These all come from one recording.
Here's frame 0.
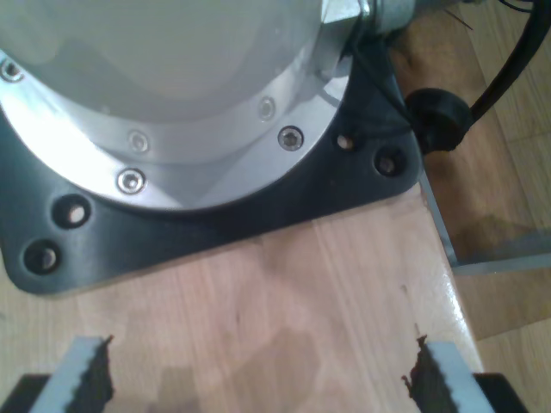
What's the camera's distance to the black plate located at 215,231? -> 18.3 centimetres
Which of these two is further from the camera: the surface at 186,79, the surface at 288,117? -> the surface at 288,117
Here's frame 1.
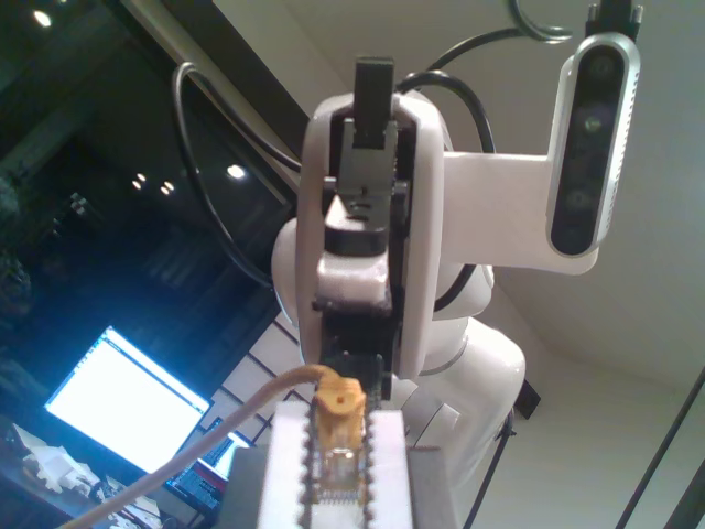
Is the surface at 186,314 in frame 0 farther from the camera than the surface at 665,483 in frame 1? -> no
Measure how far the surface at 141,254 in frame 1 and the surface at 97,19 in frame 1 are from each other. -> 99.2 centimetres
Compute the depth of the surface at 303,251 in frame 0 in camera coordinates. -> 18.9 centimetres
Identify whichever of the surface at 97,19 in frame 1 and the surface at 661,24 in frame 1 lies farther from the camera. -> the surface at 97,19 in frame 1
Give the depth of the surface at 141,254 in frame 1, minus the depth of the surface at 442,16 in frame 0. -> 192.3 centimetres
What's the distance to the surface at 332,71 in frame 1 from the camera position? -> 283.6 centimetres
